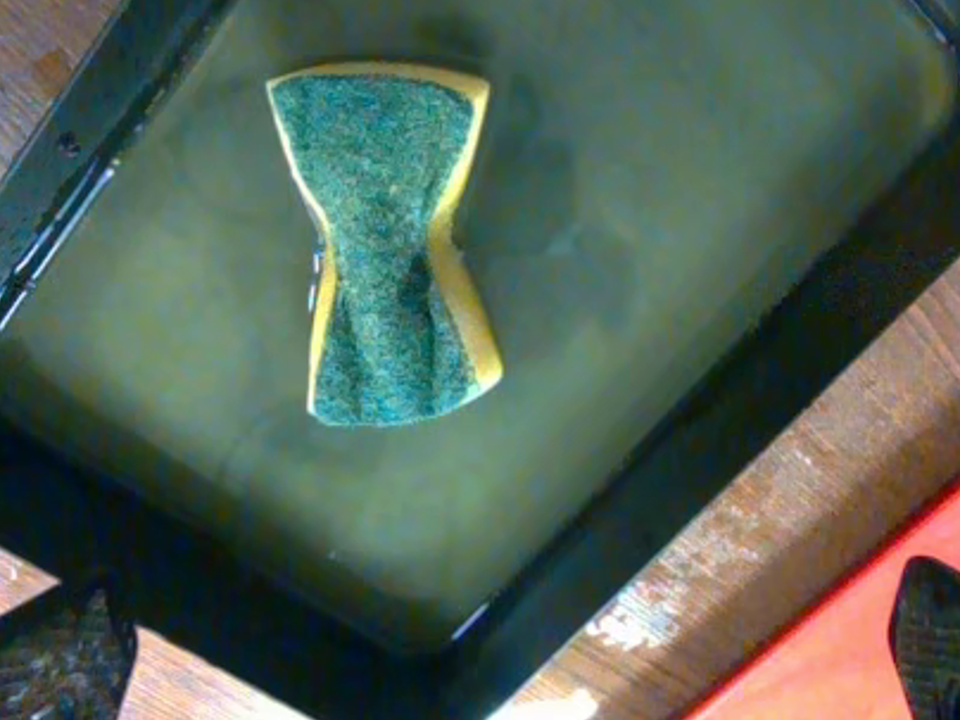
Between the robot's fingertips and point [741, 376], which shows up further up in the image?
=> point [741, 376]
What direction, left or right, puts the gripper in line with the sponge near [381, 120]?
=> left
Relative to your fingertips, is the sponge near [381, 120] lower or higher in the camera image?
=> higher
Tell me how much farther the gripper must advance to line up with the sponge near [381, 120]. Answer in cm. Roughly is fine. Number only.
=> 11
